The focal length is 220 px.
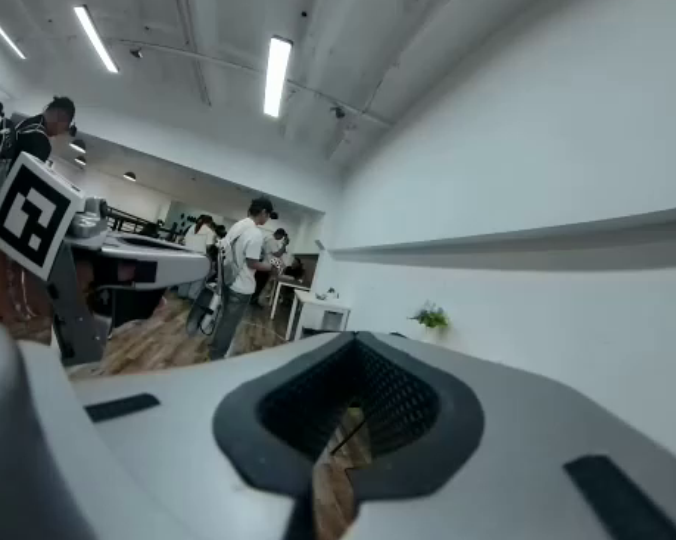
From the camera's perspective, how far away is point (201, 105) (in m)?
3.00

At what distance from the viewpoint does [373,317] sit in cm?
216.3

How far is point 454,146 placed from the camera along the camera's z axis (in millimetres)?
1256

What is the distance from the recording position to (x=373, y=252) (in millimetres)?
2488

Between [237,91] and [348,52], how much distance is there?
2.09 meters

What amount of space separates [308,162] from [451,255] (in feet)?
10.66

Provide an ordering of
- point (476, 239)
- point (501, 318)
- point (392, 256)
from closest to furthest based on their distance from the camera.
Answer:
point (501, 318)
point (476, 239)
point (392, 256)

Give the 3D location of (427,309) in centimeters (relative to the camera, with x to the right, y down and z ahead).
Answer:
(51.6, 24.4, 124.1)

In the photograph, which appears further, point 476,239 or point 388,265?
point 388,265

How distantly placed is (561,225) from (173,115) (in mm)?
5095

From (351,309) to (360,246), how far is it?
0.77 m

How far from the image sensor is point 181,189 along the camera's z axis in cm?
500.4

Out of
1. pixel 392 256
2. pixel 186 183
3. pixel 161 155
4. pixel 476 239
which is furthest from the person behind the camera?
pixel 186 183

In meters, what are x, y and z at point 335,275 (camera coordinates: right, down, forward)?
(-0.048, 0.095, 3.543)

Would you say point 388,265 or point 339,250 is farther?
point 339,250

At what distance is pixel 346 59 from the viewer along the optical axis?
1.68 m

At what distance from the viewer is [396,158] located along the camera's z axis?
6.745ft

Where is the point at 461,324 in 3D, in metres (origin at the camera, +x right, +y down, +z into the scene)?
(0.708, 0.340, 1.188)

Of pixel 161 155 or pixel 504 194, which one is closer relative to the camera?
pixel 504 194

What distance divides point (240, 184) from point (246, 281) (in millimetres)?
2163

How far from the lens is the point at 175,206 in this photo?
503.1 cm

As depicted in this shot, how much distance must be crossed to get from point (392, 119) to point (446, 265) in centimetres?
202.0

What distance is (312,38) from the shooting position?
1.41 metres
